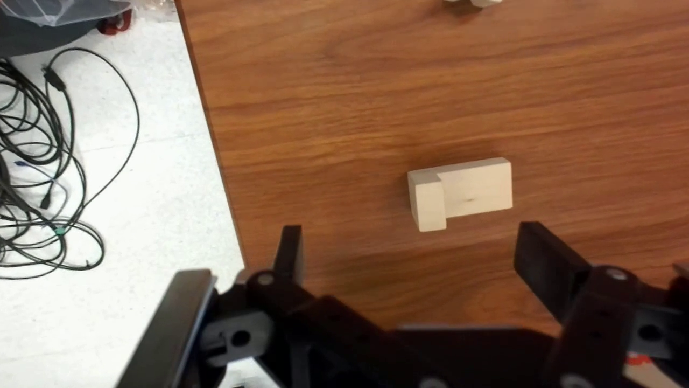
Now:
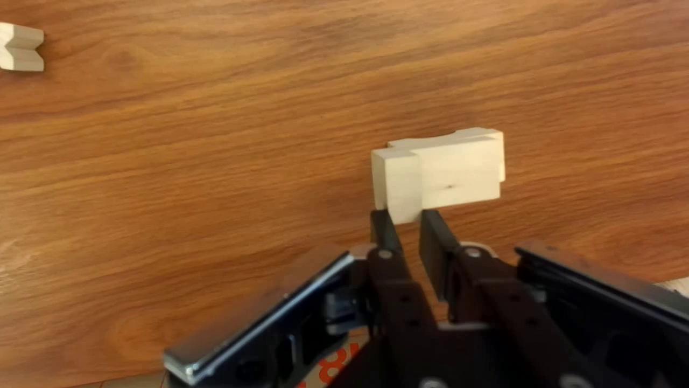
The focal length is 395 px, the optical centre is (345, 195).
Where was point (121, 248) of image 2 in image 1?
[491, 219]
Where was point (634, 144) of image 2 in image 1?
out of view
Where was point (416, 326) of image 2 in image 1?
on the gripper
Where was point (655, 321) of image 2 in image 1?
on the gripper
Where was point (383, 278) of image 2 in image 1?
on the gripper
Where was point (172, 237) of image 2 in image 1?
[549, 210]
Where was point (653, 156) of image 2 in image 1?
out of view
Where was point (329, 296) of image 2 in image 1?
on the gripper
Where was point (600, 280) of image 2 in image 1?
on the gripper
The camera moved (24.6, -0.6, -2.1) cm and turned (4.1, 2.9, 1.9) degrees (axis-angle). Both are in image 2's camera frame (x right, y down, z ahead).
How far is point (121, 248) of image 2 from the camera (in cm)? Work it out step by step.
Match in image 1: (491, 219)
Lens distortion: small
Without the rotation = (491, 219) rotated by (-4.1, -2.9, -1.9) degrees = (471, 242)
Disparity in x = 471 - 121 = 350 px
Pixels from centre = 471 - 345 = 126 px
Depth = (focal length * move right - pixels from centre * move ahead) / disparity = (395 * 24.6 - 126 * (-2.1)) / 350 = (9717 - (-264.6)) / 350 = 9981.6 / 350 = 28.5 cm
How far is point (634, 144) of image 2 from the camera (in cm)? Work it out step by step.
Match in image 1: out of view, so can't triangulate
Estimated depth ~ 28.2 cm
